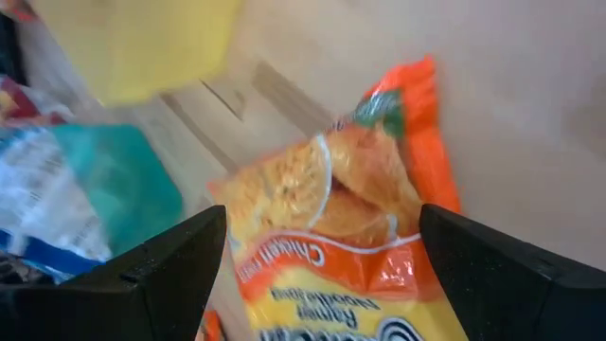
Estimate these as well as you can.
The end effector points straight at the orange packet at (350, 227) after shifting 0.3 inches to the right and 0.2 inches down.
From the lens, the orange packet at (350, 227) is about 4.5 inches away.
